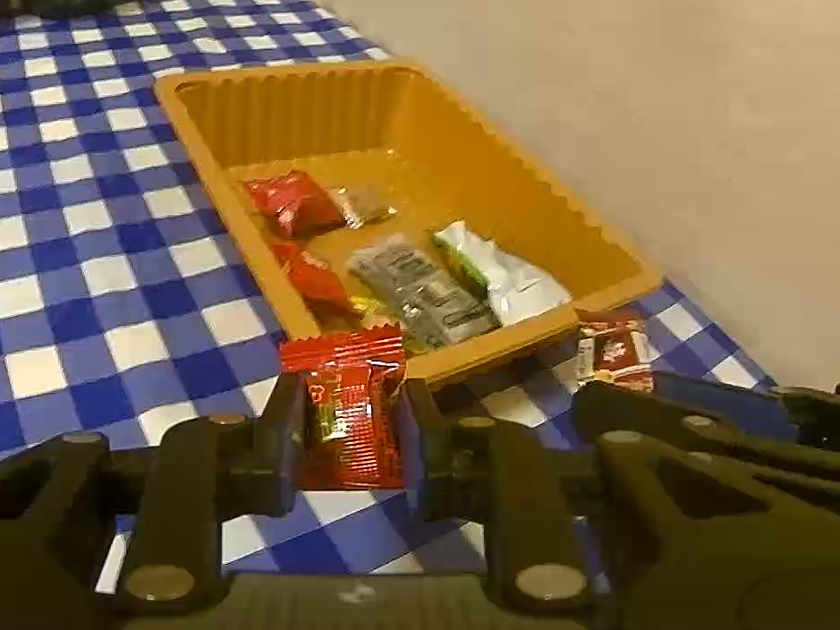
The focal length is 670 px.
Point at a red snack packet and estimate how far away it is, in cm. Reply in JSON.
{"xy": [295, 206], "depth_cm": 39.4}
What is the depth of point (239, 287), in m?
0.374
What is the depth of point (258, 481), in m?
0.096
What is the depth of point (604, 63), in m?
0.470
